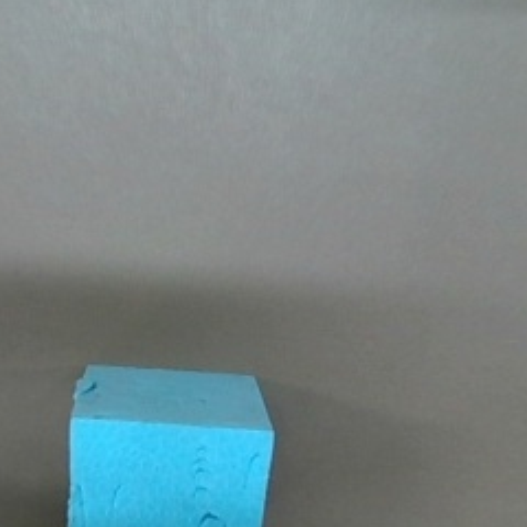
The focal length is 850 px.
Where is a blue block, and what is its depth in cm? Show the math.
Location: (172, 444)
Endpoints: (71, 486), (264, 497)
Apparent span = sqrt((264 - 71)**2 + (497 - 486)**2) = 193 px
Physical span ~ 5.6 cm
Distance from the camera = focal length * physical span / apparent span = 850 * 5.6 / 193 = 24.7 cm
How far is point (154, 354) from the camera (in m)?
0.300
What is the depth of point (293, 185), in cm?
28.7
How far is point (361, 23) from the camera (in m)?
0.276
